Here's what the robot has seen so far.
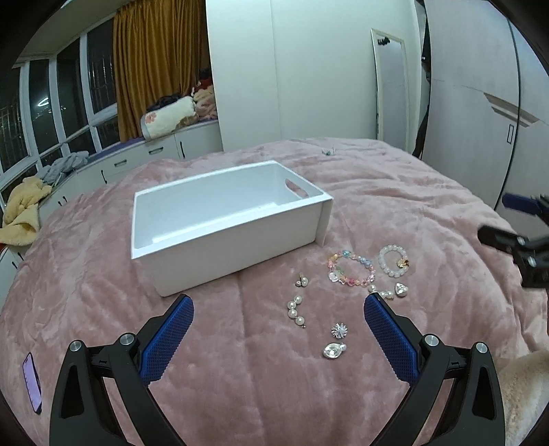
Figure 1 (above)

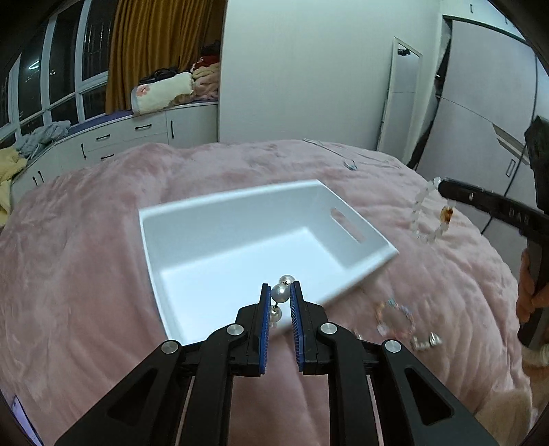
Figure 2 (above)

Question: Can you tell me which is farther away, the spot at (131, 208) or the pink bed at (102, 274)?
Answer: The spot at (131, 208).

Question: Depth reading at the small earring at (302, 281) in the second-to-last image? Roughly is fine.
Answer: 12 inches.

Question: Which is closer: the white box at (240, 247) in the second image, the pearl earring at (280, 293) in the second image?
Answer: The pearl earring.

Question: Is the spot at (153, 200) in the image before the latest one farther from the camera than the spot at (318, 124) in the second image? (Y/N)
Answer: N.

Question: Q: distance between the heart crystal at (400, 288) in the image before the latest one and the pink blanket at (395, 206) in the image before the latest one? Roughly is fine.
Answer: 9 inches.

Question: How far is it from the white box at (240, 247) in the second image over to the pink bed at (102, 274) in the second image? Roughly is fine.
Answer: 9 inches.

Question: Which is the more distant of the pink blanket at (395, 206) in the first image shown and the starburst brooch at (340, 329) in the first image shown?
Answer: The pink blanket.

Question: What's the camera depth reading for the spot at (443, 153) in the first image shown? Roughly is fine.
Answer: 50 inches.

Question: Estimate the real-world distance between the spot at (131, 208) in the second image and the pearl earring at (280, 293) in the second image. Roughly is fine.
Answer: 13 inches.

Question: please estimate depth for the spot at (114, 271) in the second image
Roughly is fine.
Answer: 9 inches.

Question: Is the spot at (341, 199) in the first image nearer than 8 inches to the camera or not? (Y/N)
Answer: N.

